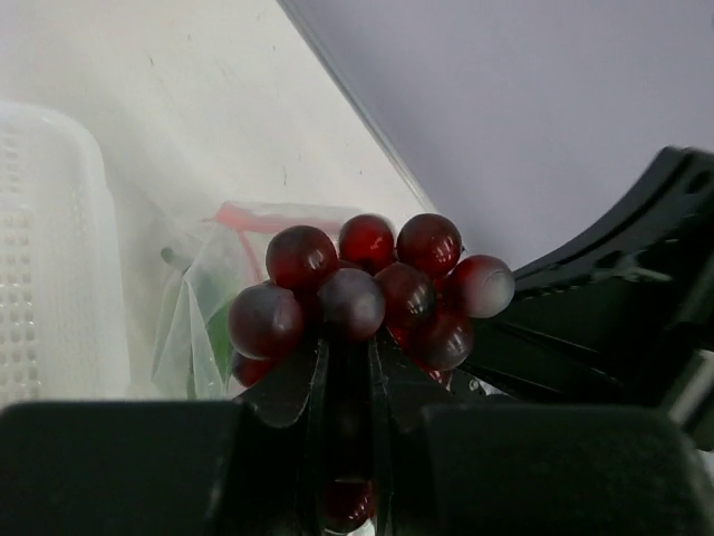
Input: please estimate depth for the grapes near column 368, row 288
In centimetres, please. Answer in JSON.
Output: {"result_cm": 11.6}
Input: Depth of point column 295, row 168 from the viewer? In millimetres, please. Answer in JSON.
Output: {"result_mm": 544}
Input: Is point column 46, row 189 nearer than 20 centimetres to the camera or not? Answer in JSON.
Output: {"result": false}
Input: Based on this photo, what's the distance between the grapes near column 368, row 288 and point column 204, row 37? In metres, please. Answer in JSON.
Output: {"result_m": 0.519}
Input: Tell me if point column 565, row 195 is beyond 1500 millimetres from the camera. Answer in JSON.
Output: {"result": false}
